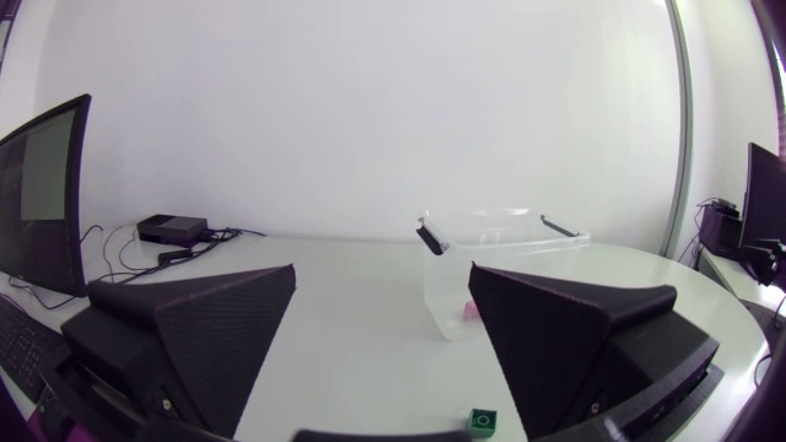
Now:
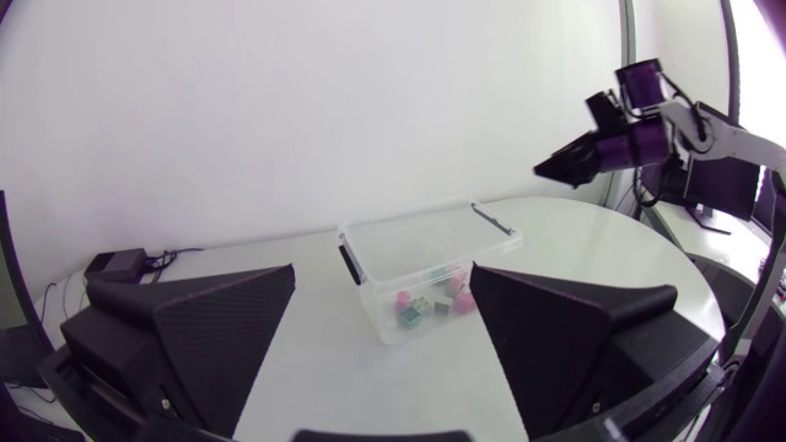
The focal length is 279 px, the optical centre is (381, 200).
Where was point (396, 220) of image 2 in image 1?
[470, 219]
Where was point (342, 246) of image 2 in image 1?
[421, 227]
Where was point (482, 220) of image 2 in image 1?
[550, 229]
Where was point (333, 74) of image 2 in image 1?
[423, 91]
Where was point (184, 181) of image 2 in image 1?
[266, 164]
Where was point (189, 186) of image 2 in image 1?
[270, 170]
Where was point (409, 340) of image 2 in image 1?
[470, 337]
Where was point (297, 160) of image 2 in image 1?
[380, 165]
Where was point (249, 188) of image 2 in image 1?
[329, 184]
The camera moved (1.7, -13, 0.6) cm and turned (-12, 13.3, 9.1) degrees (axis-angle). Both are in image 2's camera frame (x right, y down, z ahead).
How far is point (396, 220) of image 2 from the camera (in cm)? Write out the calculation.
In image 1: (470, 219)
Lens distortion: small
Without the rotation = (470, 219) rotated by (12, -13.3, -9.1) degrees = (400, 152)
Disparity in y = 152 − 220 = -68 px
Pixels from centre = 152 − 200 = -48 px
Depth = (focal length × move down − pixels from centre × move ahead) ÷ disparity = (279 × (-13) − (-48) × 0.6) ÷ (-68) = (-3627 − (-28.8)) ÷ (-68) = -3598.2 ÷ (-68) = 52.9 cm
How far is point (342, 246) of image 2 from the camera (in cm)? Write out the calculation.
In image 1: (421, 227)
Lens distortion: small
Without the rotation = (421, 227) rotated by (12, -13.3, -9.1) degrees = (355, 167)
Disparity in y = 167 − 246 = -79 px
Pixels from centre = 167 − 200 = -33 px
Depth = (focal length × move down − pixels from centre × move ahead) ÷ disparity = (279 × (-13) − (-33) × 0.6) ÷ (-79) = (-3627 − (-19.8)) ÷ (-79) = -3607.2 ÷ (-79) = 45.7 cm
